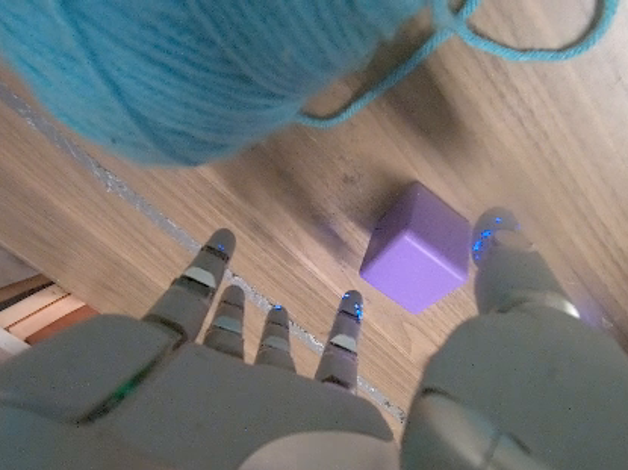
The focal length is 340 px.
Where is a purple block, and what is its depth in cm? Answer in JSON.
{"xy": [419, 265], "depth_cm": 16.3}
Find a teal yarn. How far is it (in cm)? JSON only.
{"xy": [200, 68], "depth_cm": 8.1}
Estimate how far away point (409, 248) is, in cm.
15.8
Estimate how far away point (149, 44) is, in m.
0.08
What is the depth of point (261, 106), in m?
0.10
